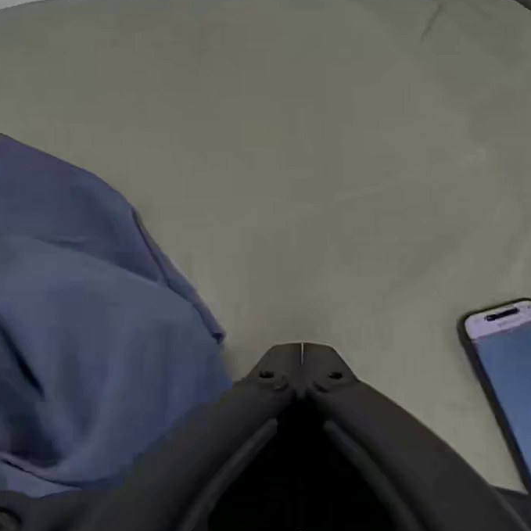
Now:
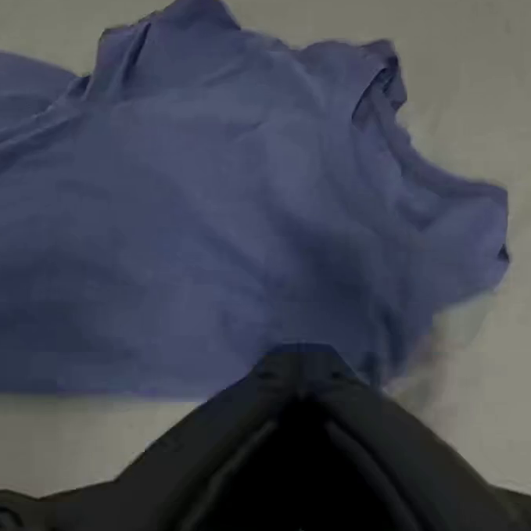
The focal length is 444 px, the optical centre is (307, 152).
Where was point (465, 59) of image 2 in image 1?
[266, 160]
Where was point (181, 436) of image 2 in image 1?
on the gripper
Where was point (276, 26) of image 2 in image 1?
[82, 143]
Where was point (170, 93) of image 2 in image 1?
out of view
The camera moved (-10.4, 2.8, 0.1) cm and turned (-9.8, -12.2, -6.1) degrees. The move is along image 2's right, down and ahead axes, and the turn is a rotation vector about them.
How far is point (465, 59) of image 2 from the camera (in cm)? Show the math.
Match in image 1: (266, 160)
Lens distortion: too large to triangulate
Depth by eye: about 42.0 cm
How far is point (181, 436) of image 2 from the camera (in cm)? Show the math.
Match in image 1: it moves with the camera, so can't triangulate
Depth by eye: about 6.8 cm
